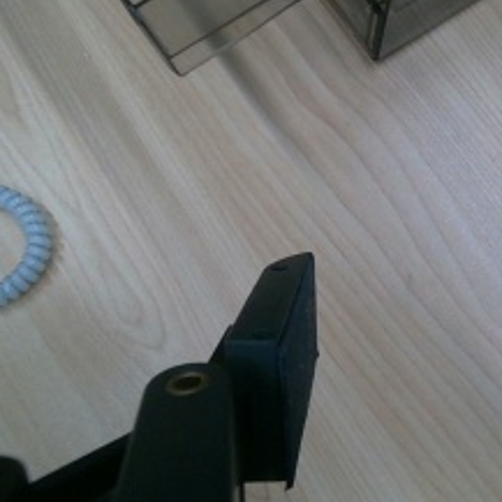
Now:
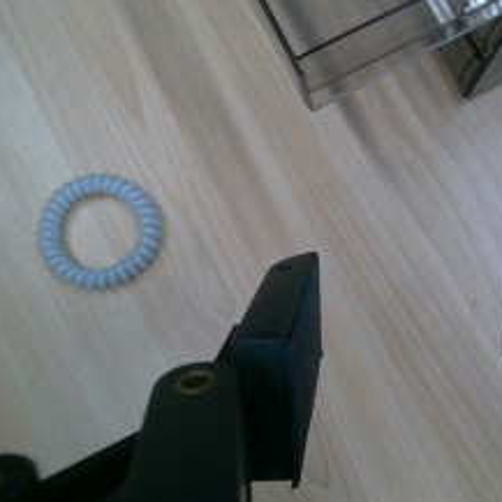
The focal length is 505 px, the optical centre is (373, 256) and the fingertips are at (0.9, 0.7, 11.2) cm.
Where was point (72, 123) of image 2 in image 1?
out of view
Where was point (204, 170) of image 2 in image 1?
[96, 167]
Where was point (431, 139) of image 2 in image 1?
[344, 109]
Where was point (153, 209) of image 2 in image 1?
[41, 215]
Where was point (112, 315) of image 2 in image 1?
[3, 339]
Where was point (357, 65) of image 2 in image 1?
[234, 15]
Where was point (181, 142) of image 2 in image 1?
[67, 140]
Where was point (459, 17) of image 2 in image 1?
out of view
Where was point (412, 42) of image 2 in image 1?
out of view
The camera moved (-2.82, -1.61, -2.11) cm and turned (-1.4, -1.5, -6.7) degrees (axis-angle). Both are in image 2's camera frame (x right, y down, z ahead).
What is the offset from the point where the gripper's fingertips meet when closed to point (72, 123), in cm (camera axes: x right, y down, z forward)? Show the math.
Match in image 1: out of view, so can't triangulate
Estimated depth ≈ 23.5 cm
Right of the camera ≈ -14.2 cm
Down from the camera ≈ -6.2 cm
Offset = (right, down, depth) - fingertips = (-14.2, -6.2, 23.5) - (0.9, 0.7, 11.2) = (-15.1, -6.9, 12.3) cm
Between the fingers? no
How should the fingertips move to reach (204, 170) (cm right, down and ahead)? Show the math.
Match in image 1: (96, 167)
Lens distortion: small
With the camera's turn undone = (96, 167) rotated by (1.4, 1.5, 6.7) degrees = (124, 125)
Parallax in x = 124 - 204 = -80 px
Pixels from centre = 124 - 373 = -249 px
Depth = (focal length · move right - pixels from centre · move ahead) / parallax = (505 · (-2.82) - (-249) · (-2.11)) / (-80) = (-1424.1 - 525.39) / (-80) = -1949.49 / (-80) = 24.4 cm
Right of the camera = (x - centre x) · depth / focal length = (204 - 373) · 24.4 / 505 = -8.2 cm
Down from the camera = (y - centre y) · depth / focal length = (170 - 256) · 24.4 / 505 = -4.2 cm
Offset = (right, down, depth) - fingertips = (-8.2, -4.2, 24.4) - (0.9, 0.7, 11.2) = (-9.1, -4.9, 13.2) cm
Between the fingers? no
